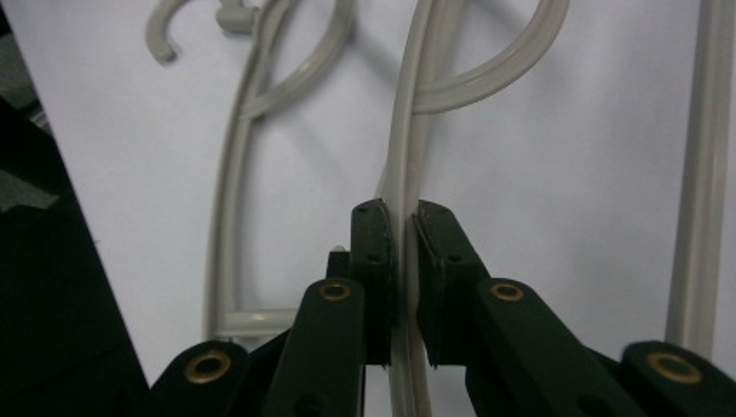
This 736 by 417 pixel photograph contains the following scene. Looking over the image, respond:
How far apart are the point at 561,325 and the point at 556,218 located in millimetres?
95

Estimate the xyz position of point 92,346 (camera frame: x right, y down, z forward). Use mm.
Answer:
(-163, 81, 222)

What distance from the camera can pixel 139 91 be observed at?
0.218 metres

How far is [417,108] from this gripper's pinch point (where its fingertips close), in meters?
0.042

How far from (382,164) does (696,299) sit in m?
0.116

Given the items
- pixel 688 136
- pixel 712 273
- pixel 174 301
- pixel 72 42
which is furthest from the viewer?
pixel 72 42

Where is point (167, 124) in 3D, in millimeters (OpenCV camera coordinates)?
(-109, -47, 206)

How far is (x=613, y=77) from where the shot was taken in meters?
0.158

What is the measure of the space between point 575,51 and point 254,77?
0.152m

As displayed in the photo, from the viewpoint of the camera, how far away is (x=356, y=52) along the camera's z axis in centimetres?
19.1

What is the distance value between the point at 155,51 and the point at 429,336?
0.230 m

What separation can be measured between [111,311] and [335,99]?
0.635ft

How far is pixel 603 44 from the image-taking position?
163 millimetres

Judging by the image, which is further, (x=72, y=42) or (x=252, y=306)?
(x=72, y=42)

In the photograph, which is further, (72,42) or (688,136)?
(72,42)

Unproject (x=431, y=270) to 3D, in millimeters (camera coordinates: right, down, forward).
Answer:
(14, 13, 83)

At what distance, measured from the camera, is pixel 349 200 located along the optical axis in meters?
0.168

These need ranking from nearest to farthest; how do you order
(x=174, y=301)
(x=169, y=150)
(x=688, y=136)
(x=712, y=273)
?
(x=712, y=273), (x=688, y=136), (x=174, y=301), (x=169, y=150)

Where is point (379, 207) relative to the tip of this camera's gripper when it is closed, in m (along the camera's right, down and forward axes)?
(-0.005, -0.009, 0.007)

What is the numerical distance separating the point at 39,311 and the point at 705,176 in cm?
33.0

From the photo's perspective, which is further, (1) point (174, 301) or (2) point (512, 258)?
(1) point (174, 301)

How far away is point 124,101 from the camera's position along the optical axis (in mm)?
219

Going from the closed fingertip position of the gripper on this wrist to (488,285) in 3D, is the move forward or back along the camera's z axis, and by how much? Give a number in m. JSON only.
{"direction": "back", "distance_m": 0.038}

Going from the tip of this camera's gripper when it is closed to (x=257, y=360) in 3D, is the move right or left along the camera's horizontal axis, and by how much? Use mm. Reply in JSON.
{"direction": "left", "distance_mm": 27}

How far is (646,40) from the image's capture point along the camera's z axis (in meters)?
0.159

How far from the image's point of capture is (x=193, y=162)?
19.4 cm

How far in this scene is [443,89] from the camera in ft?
0.394
